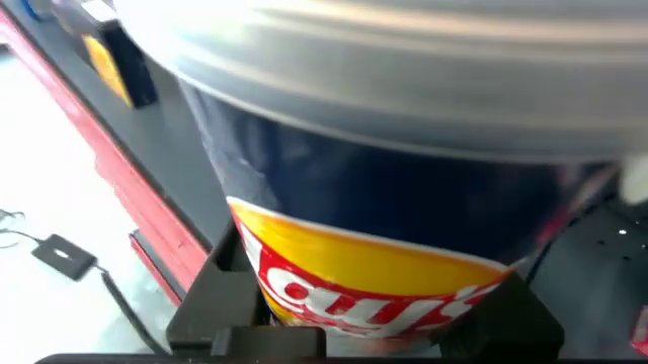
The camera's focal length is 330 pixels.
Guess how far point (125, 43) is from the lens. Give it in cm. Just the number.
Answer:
35.9
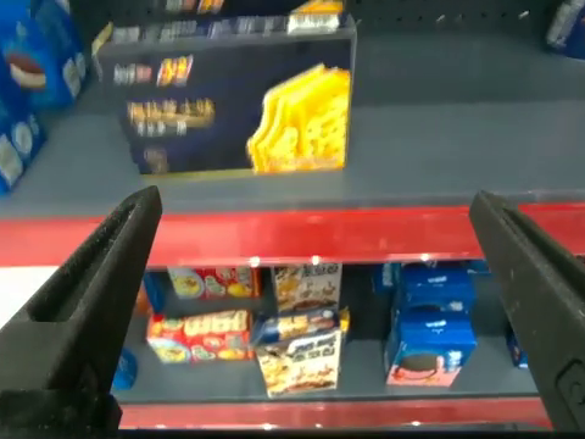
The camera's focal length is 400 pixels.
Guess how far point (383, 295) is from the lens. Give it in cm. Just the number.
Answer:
68.1
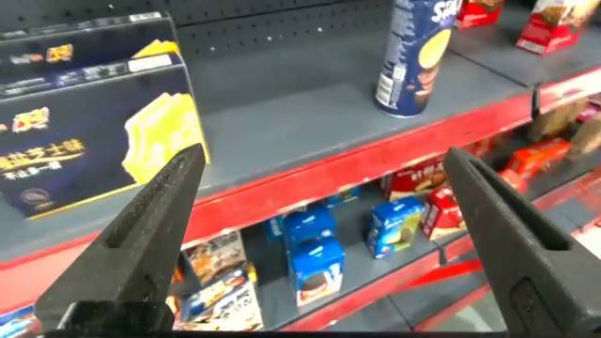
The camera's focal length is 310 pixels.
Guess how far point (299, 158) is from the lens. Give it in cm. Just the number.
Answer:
31.2
